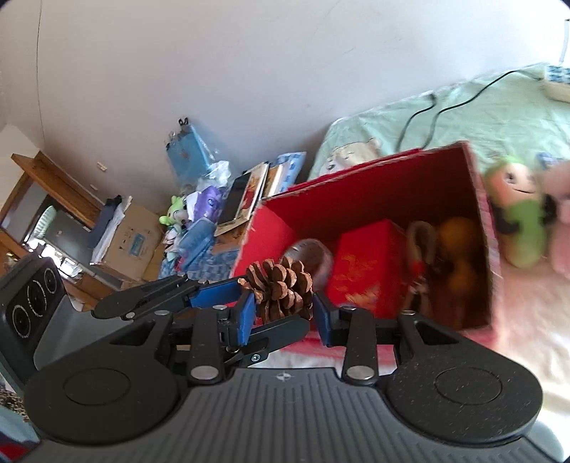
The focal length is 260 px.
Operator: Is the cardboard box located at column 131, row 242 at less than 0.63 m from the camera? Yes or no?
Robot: no
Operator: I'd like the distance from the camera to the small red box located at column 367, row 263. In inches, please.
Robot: 12 in.
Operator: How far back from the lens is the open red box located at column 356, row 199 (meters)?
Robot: About 0.33 m from the camera.
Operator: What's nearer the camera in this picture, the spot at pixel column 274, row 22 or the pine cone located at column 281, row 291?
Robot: That's the pine cone located at column 281, row 291.
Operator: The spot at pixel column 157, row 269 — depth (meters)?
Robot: Approximately 1.10 m.
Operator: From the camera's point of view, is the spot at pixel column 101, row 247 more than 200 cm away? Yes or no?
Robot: no
